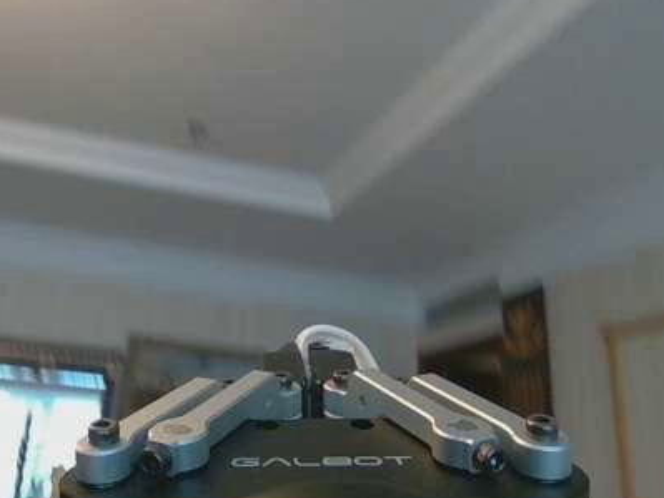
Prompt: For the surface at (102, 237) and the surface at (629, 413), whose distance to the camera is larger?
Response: The surface at (102, 237).

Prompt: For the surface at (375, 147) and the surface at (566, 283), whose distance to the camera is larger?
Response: The surface at (566, 283).

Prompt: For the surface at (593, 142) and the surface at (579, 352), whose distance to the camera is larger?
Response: The surface at (579, 352).

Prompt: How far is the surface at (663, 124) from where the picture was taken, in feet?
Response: 7.3 ft.

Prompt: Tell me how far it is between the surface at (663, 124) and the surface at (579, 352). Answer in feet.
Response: 3.5 ft.

